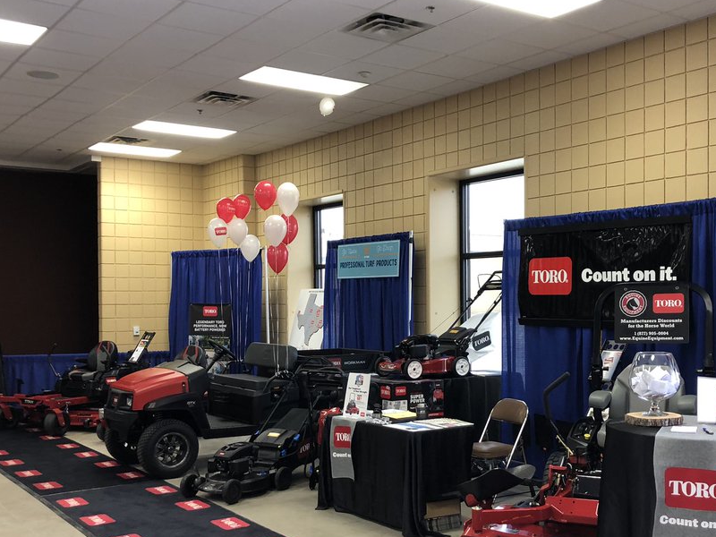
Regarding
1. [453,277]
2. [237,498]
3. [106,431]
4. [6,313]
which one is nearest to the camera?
[237,498]

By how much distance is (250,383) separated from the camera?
7.77 metres

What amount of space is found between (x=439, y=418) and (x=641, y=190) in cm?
246

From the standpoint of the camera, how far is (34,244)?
13.4 metres

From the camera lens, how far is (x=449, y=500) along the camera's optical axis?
540 centimetres

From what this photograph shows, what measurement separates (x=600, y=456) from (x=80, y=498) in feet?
13.5

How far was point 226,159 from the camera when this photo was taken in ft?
41.1

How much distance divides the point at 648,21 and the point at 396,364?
3.43m

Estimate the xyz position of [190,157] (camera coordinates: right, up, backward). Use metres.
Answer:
(-2.43, 1.61, -12.37)

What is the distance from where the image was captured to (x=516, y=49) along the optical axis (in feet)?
22.9

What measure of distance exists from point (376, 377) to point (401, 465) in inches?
46.3

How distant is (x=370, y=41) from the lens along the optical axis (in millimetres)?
6883

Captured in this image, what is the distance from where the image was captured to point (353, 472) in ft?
18.8

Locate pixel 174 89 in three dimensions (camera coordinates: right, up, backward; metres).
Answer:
(-1.82, 1.78, -8.56)

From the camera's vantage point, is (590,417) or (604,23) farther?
(604,23)

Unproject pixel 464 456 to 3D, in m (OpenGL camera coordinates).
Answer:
(0.71, -1.27, -5.43)

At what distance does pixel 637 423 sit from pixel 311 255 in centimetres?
874

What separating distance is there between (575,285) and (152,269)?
7.72 meters

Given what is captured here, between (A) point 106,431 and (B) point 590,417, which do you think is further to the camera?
(A) point 106,431

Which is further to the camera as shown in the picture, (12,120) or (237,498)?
(12,120)

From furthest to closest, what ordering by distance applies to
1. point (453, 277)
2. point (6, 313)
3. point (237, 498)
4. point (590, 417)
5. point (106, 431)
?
1. point (6, 313)
2. point (453, 277)
3. point (106, 431)
4. point (237, 498)
5. point (590, 417)

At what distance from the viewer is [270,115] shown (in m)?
9.57

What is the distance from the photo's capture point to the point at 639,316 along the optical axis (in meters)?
5.74
